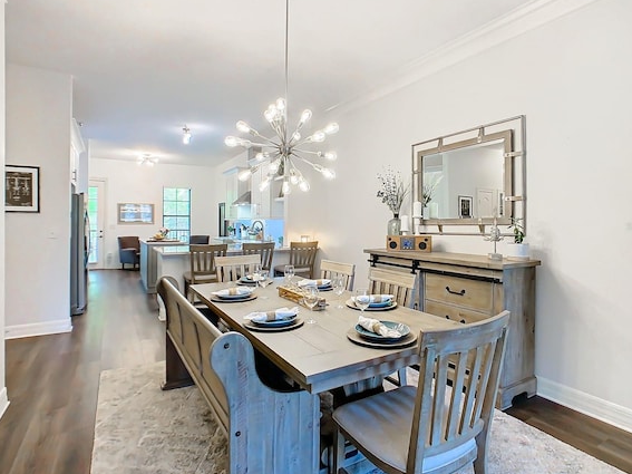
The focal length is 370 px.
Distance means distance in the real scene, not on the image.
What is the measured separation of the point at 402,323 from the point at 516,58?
7.79 feet

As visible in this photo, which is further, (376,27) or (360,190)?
(360,190)

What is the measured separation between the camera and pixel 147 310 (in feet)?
17.1

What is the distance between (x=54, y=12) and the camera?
9.24 feet

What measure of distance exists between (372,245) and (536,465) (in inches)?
108

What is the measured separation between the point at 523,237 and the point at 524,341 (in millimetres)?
765

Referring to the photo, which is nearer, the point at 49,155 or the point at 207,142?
the point at 49,155

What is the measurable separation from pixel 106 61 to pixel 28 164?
1.43m

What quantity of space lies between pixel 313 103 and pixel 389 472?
448cm

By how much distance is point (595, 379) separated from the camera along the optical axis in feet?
8.17

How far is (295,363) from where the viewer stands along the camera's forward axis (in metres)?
1.43

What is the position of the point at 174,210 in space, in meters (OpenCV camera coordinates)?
(-4.00, -0.76, 10.42)

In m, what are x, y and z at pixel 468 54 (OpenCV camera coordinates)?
(1.35, -1.61, 3.24)

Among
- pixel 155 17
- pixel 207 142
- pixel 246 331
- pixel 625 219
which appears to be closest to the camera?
pixel 246 331

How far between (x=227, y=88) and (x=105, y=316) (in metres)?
3.36

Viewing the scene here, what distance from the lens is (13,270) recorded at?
155 inches

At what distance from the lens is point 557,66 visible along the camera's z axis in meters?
2.63

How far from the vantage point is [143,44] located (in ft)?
10.8

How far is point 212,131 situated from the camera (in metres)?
6.42

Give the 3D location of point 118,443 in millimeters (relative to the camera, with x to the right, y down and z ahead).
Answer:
(-1130, 1179, 2146)

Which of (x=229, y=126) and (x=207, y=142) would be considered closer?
(x=229, y=126)

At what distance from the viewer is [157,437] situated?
2.22 m

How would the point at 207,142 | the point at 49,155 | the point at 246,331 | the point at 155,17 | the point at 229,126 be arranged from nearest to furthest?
the point at 246,331
the point at 155,17
the point at 49,155
the point at 229,126
the point at 207,142
